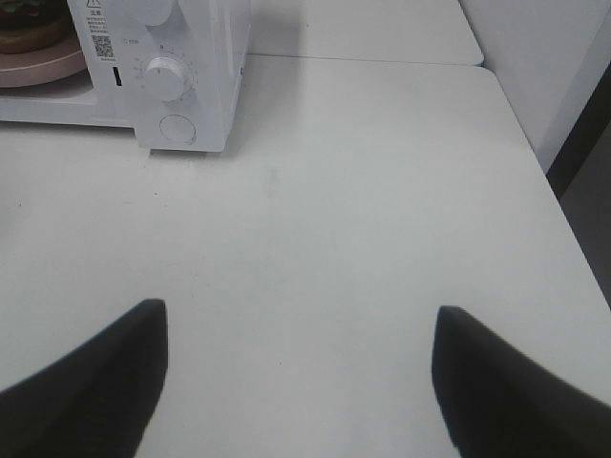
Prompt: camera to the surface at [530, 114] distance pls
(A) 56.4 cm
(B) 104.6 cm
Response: A

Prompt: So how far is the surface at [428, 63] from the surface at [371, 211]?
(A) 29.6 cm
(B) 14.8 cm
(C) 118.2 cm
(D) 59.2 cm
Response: A

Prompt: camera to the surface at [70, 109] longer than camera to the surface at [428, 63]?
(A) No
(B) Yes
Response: A

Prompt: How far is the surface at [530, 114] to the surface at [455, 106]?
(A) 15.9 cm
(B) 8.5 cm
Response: B

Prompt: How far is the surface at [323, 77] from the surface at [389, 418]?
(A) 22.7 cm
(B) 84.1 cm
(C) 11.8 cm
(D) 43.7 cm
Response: D

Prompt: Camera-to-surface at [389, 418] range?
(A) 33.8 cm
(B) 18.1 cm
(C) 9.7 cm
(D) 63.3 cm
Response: A

